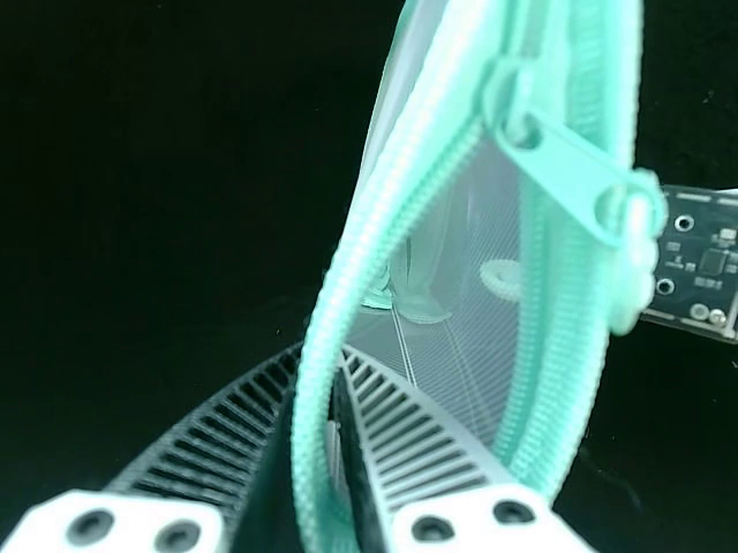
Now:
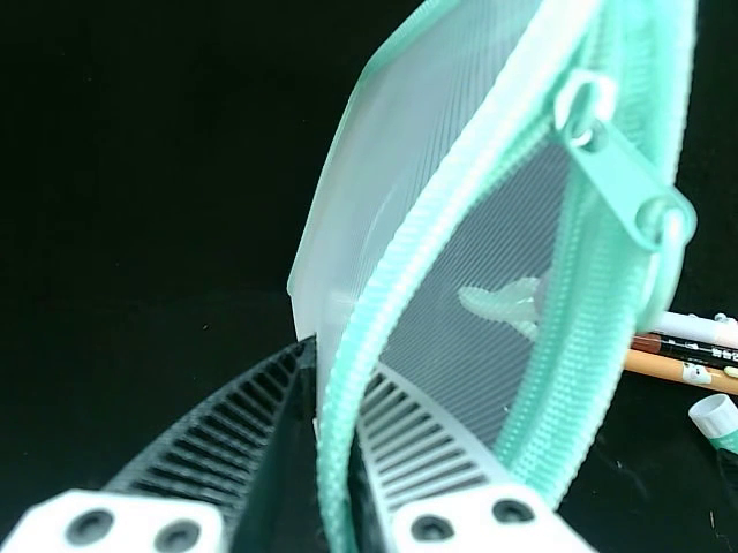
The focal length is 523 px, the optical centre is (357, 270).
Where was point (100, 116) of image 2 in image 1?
[142, 153]
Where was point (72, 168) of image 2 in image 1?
[130, 208]
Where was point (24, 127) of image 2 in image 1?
[81, 181]
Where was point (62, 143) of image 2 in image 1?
[116, 187]
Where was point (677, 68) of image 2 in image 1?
moved
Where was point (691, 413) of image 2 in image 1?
out of view
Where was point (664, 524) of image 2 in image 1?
out of view
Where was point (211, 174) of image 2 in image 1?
[253, 178]
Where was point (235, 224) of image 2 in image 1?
[286, 219]
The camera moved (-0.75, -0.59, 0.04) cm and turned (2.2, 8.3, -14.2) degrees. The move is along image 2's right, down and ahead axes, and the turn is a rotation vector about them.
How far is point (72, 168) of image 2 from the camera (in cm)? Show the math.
In image 1: (130, 208)
Lens distortion: small
Corrected for the turn = (130, 208) rotated by (-2.2, -8.3, 14.2) degrees = (58, 157)
Parallax in x = 58 - 72 = -14 px
Pixels from centre = 58 - 357 = -299 px
Depth = (focal length * move right - pixels from centre * move ahead) / parallax = (523 * (-0.75) - (-299) * 0.04) / (-14) = (-392.25 - (-11.96)) / (-14) = -380.29 / (-14) = 27.2 cm
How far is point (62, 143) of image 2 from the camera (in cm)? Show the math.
In image 1: (116, 187)
Lens distortion: small
Corrected for the turn = (116, 187) rotated by (-2.2, -8.3, 14.2) degrees = (48, 131)
Parallax in x = 48 - 62 = -14 px
Pixels from centre = 48 - 357 = -309 px
Depth = (focal length * move right - pixels from centre * move ahead) / parallax = (523 * (-0.75) - (-309) * 0.04) / (-14) = (-392.25 - (-12.36)) / (-14) = -379.89 / (-14) = 27.1 cm
